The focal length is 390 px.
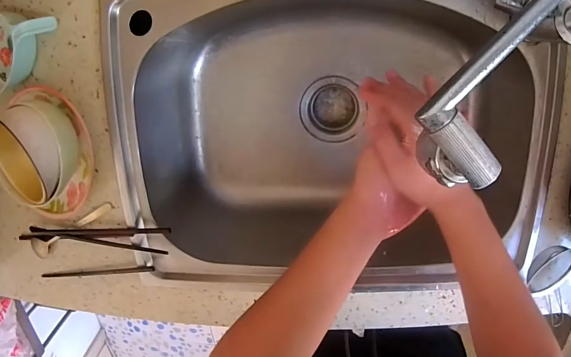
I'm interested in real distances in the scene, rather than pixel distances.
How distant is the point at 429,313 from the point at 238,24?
513mm

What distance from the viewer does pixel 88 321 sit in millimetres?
1587

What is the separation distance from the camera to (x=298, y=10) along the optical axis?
0.547 meters

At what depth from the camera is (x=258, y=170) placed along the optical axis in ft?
2.199

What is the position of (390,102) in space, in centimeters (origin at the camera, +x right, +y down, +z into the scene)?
(10.6, -7.8, 38.6)

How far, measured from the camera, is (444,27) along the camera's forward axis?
1.702ft

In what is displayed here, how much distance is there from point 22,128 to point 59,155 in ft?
0.202

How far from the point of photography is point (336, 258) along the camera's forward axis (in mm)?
379

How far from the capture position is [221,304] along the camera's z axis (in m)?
0.544

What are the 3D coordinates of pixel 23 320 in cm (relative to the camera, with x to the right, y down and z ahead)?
(-78.4, 39.5, 90.0)

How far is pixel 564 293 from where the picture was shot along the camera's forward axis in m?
0.478

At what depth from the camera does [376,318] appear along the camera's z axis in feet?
1.710

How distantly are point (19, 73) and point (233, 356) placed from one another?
0.458 meters

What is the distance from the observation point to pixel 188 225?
1.726 feet

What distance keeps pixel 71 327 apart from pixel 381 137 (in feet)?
5.459

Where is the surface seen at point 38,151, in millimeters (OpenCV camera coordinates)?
(-271, -31, 365)
